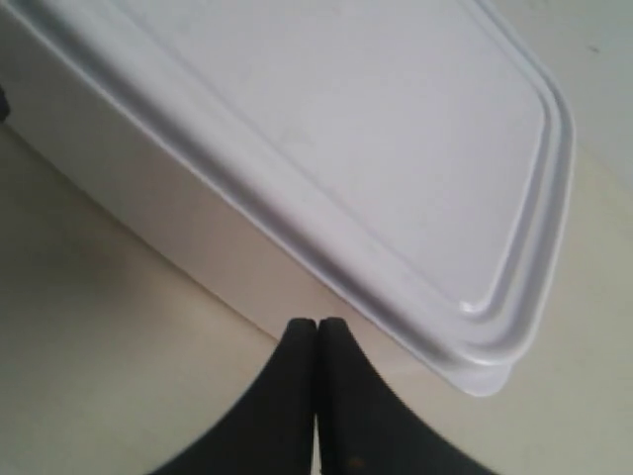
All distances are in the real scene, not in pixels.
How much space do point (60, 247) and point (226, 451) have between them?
100 millimetres

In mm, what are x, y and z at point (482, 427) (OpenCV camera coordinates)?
(65, 81, 192)

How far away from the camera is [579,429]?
22.0 cm

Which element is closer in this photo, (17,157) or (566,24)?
(17,157)

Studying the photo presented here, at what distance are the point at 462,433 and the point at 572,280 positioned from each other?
119 mm

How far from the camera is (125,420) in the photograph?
0.432 feet

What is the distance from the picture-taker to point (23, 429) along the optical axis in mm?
120

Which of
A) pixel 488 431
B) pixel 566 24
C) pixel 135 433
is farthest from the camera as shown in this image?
pixel 566 24

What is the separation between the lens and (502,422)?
0.653 ft

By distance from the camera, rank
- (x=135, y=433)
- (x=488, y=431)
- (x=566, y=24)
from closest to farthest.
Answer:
1. (x=135, y=433)
2. (x=488, y=431)
3. (x=566, y=24)

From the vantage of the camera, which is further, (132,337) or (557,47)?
(557,47)

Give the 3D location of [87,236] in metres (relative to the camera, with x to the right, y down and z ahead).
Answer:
(-0.067, 0.005, 0.145)

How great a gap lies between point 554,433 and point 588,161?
0.183m

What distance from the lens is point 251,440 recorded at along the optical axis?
0.222 feet

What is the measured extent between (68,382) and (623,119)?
1.030ft

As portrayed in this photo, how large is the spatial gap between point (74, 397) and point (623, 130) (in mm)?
318

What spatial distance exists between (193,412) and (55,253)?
6.0 cm

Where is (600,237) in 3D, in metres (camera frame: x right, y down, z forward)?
(0.169, 0.010, 0.291)

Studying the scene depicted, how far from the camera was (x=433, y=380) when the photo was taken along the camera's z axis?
0.190 meters

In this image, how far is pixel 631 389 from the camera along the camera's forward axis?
0.249 m

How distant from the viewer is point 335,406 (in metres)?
0.079

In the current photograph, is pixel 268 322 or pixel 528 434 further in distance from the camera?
pixel 528 434

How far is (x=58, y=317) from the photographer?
133mm
